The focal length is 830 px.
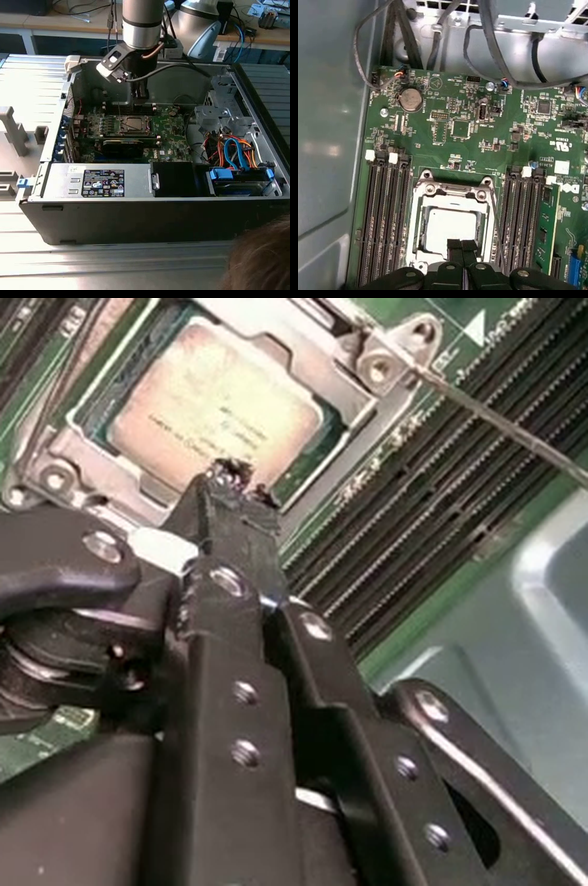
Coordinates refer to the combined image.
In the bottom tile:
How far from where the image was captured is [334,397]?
0.202m

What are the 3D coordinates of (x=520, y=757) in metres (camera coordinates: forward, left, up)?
(0.202, -0.051, -0.038)

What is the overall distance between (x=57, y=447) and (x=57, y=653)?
0.105 meters

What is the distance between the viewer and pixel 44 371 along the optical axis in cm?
19.4

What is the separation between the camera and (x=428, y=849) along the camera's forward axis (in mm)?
85

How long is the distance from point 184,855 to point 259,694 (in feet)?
0.101

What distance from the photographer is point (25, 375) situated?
0.193 metres

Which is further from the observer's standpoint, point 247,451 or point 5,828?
point 247,451

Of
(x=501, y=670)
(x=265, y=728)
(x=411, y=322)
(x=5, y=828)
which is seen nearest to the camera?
(x=5, y=828)

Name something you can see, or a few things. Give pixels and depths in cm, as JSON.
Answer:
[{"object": "cpu", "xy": [218, 420], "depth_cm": 20.0}]

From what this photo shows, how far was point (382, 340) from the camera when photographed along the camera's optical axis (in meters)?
0.200

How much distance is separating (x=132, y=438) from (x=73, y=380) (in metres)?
0.020

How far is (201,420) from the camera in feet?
0.655

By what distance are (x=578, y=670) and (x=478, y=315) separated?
87mm

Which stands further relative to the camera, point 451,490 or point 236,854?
point 451,490

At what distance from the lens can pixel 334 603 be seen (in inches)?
9.46

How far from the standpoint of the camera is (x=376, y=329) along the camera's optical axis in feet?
0.649

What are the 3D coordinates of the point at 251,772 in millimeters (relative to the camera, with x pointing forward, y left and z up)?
(82, 4, -18)
